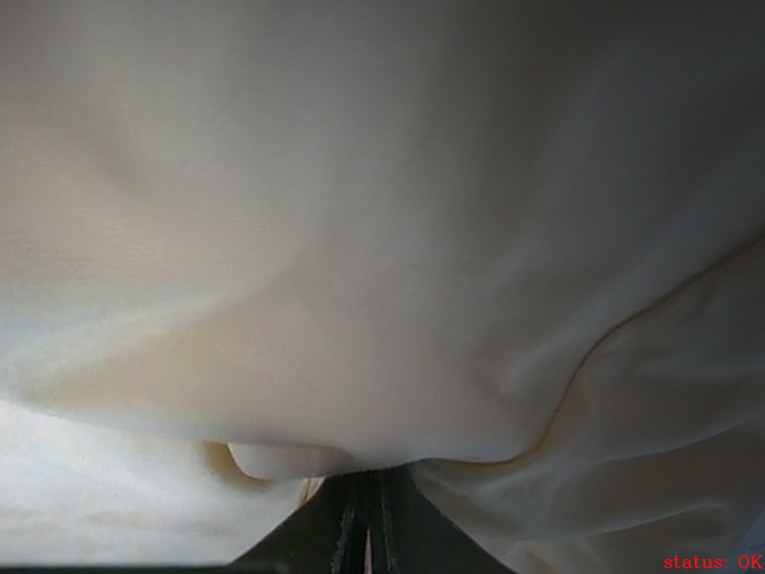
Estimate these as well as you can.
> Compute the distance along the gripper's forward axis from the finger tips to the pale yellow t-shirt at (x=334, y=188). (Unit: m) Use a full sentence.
To be level with the pale yellow t-shirt at (x=334, y=188), the gripper must still advance 0.005 metres.
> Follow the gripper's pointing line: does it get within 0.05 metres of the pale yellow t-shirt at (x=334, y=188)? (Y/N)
N
